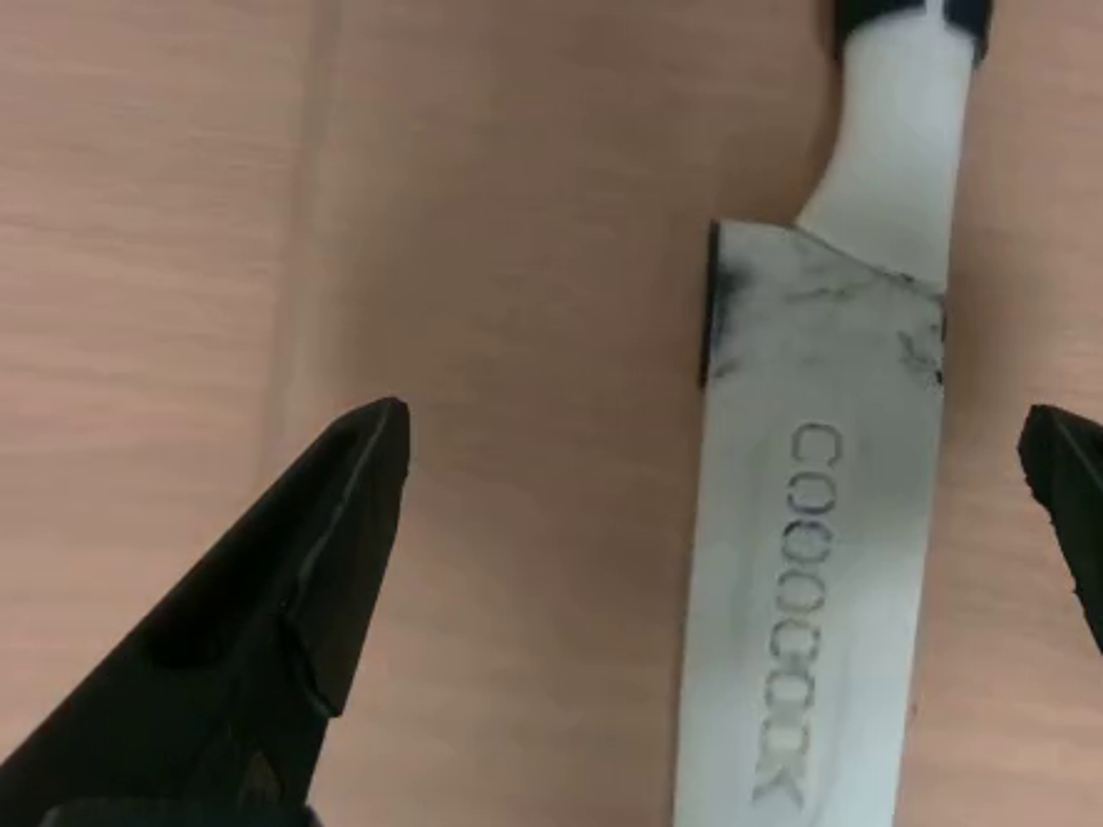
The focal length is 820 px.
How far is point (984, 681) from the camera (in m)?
0.170
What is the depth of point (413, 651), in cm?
16.4
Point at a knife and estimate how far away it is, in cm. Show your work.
Pixel: (828, 619)
Endpoints: (703, 422), (940, 449)
Apparent size = √((940 - 703)² + (449 - 422)²) = 239 px
Actual size ≈ 4.5 cm
Depth = focal length × actual size / apparent size = 820 × 4.5 / 239 = 15.4 cm
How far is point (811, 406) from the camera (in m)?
0.151
